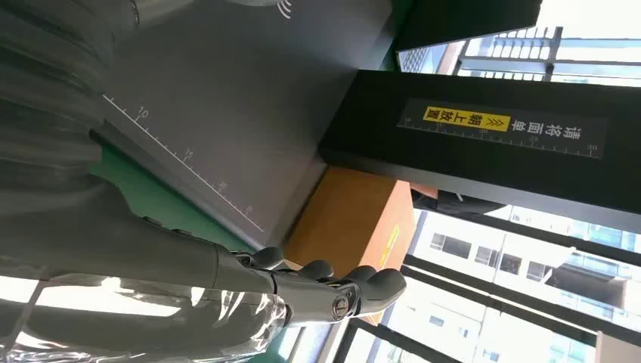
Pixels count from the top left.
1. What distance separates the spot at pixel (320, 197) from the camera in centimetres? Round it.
It's about 48 centimetres away.
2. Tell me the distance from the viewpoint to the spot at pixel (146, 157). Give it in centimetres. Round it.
24 centimetres, roughly.
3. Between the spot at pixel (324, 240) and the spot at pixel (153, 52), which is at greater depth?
That would be the spot at pixel (324, 240).
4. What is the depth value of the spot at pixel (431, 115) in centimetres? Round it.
It's roughly 41 centimetres from the lens.
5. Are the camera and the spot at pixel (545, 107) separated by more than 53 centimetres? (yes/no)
No
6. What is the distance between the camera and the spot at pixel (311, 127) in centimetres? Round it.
Roughly 41 centimetres from the viewpoint.
